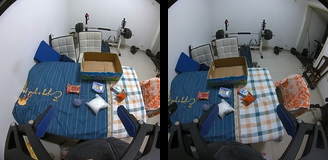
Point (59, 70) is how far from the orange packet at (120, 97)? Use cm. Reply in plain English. roughly 54.3 cm
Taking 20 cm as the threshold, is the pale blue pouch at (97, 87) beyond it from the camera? Yep
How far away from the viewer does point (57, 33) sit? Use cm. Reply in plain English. About 116.6 cm from the camera.
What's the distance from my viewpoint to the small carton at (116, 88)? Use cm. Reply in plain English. Maybe 50.2 cm.
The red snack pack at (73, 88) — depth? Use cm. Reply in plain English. That's 52.7 cm.
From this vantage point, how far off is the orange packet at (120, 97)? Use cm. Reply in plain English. 45.8 cm from the camera.
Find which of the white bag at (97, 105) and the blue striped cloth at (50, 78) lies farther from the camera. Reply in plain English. The blue striped cloth is farther.
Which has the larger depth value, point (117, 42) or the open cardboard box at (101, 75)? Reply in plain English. Point (117, 42) is the more distant one.
